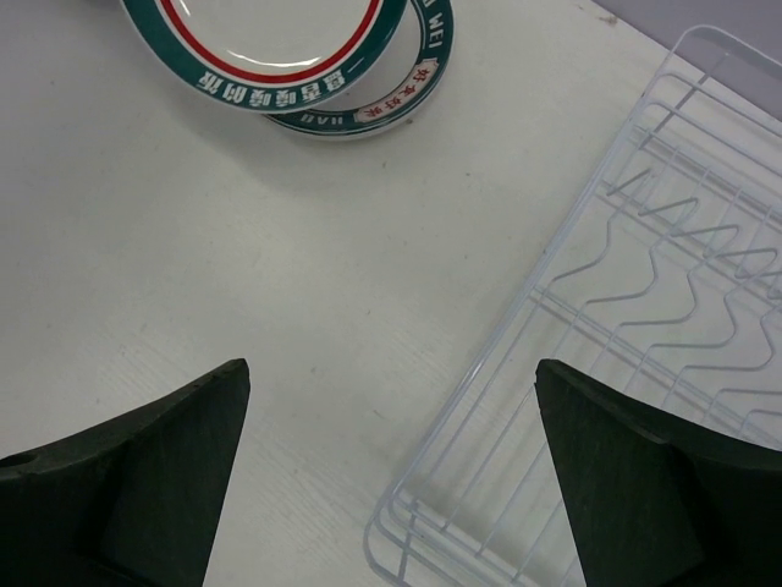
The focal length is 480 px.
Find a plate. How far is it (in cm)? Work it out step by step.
Location: (379, 103)
Edge pixels: (315, 136), (454, 22)
Size in pixels = √((454 - 315)² + (136 - 22)²) = 180 px
True size ≈ 15.4 cm
Depth = focal length × true size / size in pixels = 480 × 15.4 / 180 = 41.1 cm
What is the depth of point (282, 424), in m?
0.374
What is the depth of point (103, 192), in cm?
40.8
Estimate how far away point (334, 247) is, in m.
0.402
